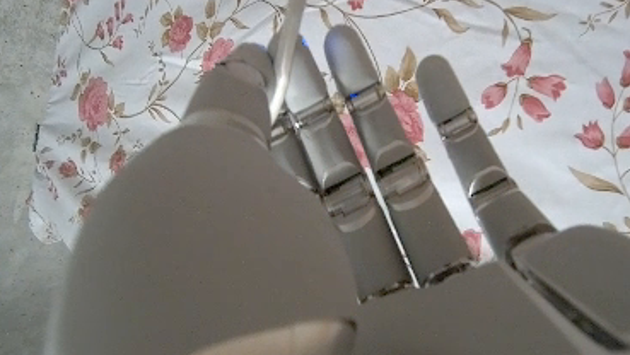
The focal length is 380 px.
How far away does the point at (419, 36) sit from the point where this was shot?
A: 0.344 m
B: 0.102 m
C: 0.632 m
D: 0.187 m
A: 0.344 m
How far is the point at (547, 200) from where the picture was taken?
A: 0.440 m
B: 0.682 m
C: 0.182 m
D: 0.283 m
D: 0.283 m
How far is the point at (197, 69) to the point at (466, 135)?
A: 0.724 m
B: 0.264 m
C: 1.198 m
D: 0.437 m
D: 0.437 m
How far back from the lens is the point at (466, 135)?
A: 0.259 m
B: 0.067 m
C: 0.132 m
C: 0.132 m
